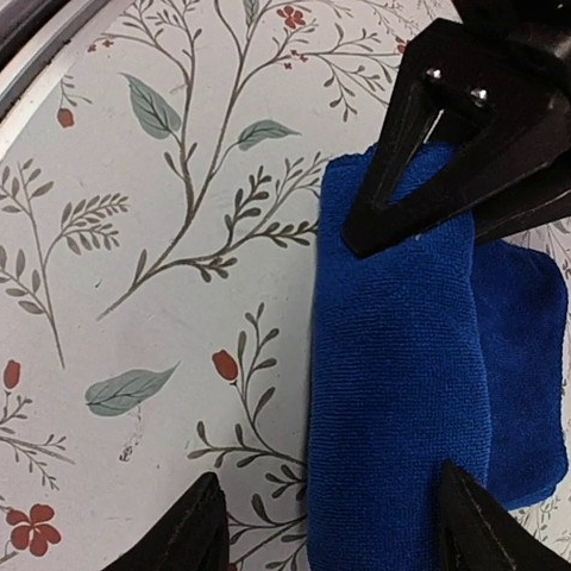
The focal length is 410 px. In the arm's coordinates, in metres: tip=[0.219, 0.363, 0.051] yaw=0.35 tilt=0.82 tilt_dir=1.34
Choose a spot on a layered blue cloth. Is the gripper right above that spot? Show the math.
Layered blue cloth: pixel (438, 332)
Going straight down, the gripper lands at: (270, 459)
Gap right in the picture ≈ 0.032 m
Gap up in the picture ≈ 0.041 m
Picture right, in the arm's axes = (cos(yaw), sin(yaw)) = (cos(0.35), sin(0.35)) = (0.939, 0.343)
Picture up, in the arm's axes = (-sin(yaw), cos(yaw)) = (-0.343, 0.939)
Move = gap right * picture right + gap up * picture up = 0.032 * (0.939, 0.343) + 0.041 * (-0.343, 0.939) = (0.016, 0.049) m
New position = tip + move = (0.219, 0.363) + (0.016, 0.049) = (0.235, 0.412) m
Length of the move = sqrt(0.016^2 + 0.049^2) = 0.052 m
Lined up (within 0.02 m)? 0.052 >= 0.02, so no
